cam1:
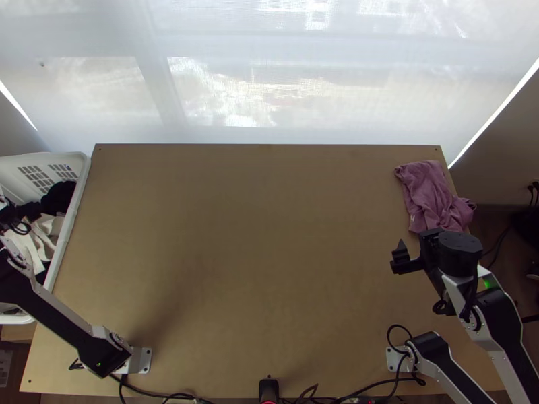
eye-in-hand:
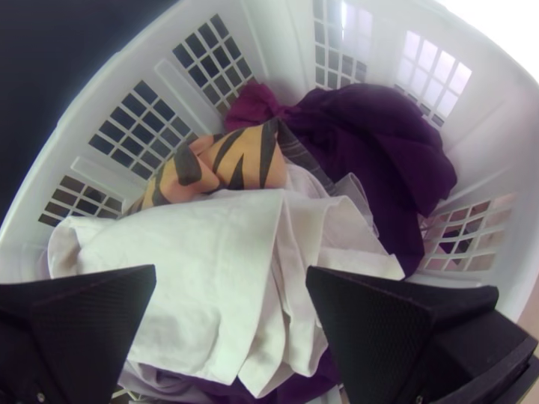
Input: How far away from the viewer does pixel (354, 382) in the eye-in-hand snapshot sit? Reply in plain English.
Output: 71 mm.
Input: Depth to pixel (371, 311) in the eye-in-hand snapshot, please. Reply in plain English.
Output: About 68 mm.
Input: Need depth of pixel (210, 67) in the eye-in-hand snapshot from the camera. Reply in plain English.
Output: Looks like 304 mm.
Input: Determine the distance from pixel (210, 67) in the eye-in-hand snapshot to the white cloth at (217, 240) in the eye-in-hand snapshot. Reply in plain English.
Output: It comes to 263 mm.
